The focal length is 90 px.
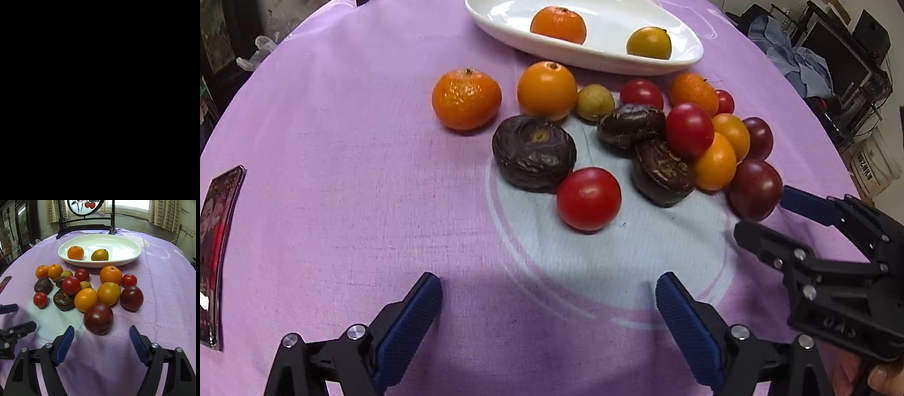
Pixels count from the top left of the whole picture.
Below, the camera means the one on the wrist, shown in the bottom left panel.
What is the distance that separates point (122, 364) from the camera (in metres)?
0.096

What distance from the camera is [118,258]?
0.243m

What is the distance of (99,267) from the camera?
0.195m

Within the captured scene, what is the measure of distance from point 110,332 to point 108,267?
116mm

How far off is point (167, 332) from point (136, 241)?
1.287ft

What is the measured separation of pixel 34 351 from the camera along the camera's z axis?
0.214 feet

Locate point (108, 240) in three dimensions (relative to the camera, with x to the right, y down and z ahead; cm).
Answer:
(4.0, -23.5, 32.4)

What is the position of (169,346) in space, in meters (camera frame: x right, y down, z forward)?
(0.113, 0.076, 0.099)

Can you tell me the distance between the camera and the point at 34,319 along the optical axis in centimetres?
14.4

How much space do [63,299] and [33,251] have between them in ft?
1.500

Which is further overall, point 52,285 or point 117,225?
point 117,225

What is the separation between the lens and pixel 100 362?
0.100 metres

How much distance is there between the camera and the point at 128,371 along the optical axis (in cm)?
8.8

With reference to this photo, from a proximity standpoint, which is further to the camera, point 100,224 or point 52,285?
point 100,224

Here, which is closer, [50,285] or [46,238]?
[50,285]

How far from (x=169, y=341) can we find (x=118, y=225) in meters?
1.186

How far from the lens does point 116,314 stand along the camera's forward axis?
0.474 ft
